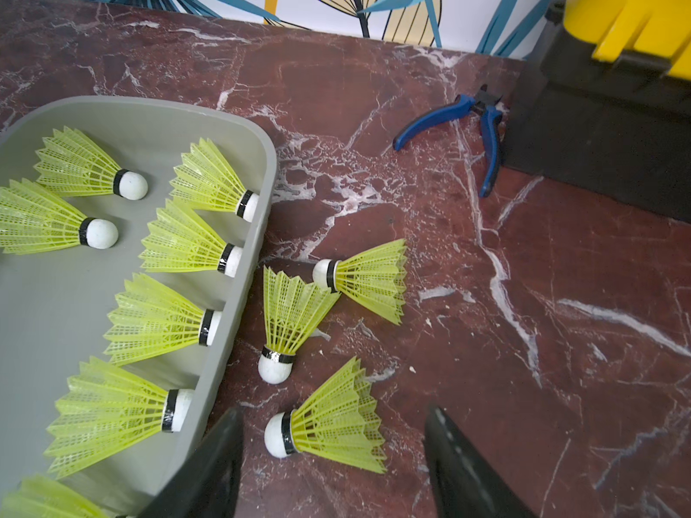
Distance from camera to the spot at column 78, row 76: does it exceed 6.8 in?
Yes.
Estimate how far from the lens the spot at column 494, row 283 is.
Approx. 10.7 in.
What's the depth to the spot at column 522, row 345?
Approx. 9.9 in.
